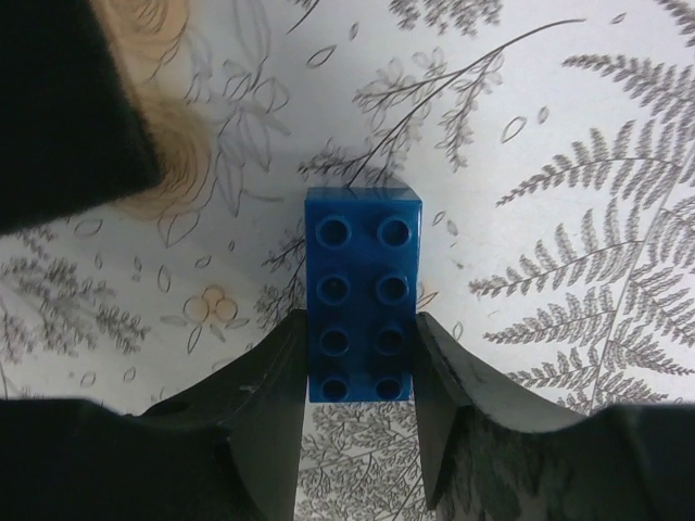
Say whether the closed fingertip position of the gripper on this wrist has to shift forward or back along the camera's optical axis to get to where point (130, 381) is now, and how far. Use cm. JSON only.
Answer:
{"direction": "forward", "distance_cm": 1.9}

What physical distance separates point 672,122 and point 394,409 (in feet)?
0.422

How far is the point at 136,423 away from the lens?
42 millimetres

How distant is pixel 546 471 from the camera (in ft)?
0.151

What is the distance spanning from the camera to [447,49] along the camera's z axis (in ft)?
0.430

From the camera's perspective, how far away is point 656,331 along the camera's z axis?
0.157 meters

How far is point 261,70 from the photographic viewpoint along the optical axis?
134 mm

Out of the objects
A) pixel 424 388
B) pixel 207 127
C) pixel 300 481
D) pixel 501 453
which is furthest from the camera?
pixel 300 481

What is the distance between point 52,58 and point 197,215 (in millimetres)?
54

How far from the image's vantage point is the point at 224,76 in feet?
0.443

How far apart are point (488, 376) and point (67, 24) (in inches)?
5.19

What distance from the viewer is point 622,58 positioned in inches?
5.12

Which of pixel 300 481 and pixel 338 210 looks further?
pixel 300 481

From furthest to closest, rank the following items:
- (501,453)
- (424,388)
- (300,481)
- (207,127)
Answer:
1. (300,481)
2. (207,127)
3. (424,388)
4. (501,453)

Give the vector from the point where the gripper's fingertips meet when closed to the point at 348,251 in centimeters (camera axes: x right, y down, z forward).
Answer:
(-0.4, -2.3, -2.0)

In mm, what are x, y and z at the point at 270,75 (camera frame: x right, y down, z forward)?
(-22, -53, 135)

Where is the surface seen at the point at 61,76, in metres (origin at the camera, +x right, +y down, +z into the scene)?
(-0.075, -0.049, 0.126)

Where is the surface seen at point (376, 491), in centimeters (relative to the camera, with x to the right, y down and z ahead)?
(1.1, 9.0, 18.2)

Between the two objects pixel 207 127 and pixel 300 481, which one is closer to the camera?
pixel 207 127

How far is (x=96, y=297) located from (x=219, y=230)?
0.049m

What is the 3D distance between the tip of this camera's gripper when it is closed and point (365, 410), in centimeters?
4.0

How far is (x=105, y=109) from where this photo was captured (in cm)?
12.8

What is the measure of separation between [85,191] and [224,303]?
0.173 feet

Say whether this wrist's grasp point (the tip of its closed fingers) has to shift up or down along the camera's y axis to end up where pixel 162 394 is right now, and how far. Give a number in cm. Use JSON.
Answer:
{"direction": "down", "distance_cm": 2.8}

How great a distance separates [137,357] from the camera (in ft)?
0.542

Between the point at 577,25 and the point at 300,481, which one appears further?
the point at 300,481

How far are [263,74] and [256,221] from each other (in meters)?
0.043
